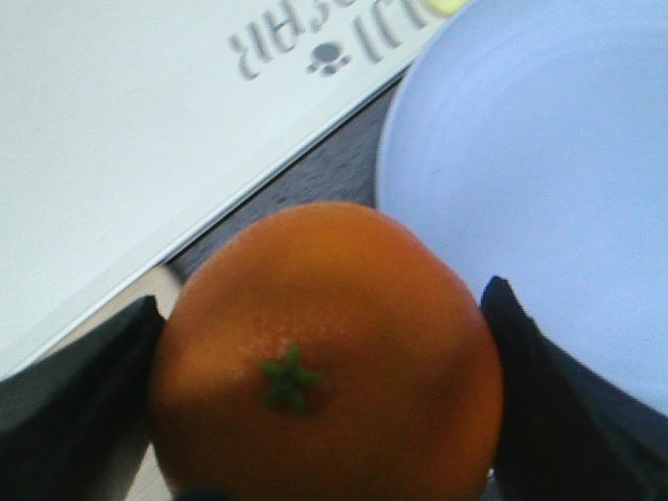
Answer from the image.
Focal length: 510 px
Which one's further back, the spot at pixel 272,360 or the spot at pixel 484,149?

the spot at pixel 484,149

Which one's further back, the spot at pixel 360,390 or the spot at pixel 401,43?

the spot at pixel 401,43

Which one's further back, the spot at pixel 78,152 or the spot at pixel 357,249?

the spot at pixel 78,152

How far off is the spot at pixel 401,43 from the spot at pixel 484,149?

2.7 inches

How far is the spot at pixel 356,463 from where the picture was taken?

3.1 inches

